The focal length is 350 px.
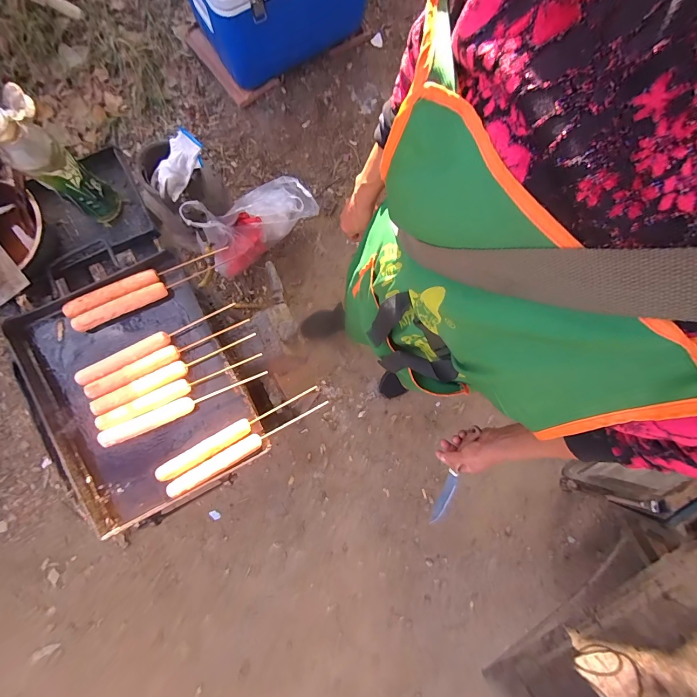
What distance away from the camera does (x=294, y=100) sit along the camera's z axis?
4.406 ft

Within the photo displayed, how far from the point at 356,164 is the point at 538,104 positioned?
1.319m

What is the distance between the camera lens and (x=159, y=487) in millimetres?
584

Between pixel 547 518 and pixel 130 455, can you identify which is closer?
pixel 130 455

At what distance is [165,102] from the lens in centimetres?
128.6

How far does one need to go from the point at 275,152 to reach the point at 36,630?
6.145 ft

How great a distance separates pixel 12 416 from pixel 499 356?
1632 mm

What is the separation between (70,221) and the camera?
63.8 cm

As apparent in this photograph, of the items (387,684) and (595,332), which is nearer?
(595,332)

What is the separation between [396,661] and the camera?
1.205 metres

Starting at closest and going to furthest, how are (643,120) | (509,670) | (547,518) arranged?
1. (643,120)
2. (509,670)
3. (547,518)

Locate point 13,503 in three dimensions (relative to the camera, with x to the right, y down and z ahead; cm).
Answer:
(-116.4, 53.8, 121.6)

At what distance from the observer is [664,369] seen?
0.188 metres

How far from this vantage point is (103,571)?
47.70 inches

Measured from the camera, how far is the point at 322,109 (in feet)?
4.430

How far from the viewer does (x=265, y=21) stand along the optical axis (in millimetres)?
1066

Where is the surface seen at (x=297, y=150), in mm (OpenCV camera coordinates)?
(-197, -767, 1356)

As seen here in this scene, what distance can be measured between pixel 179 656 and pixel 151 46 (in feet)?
6.957

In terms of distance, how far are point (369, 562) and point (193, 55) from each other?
6.457 feet

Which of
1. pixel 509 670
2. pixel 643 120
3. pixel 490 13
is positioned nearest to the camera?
pixel 643 120

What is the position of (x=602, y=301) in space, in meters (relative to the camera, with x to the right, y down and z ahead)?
(0.140, -0.026, 0.193)

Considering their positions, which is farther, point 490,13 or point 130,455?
point 130,455

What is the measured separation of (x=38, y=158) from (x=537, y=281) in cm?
64.4
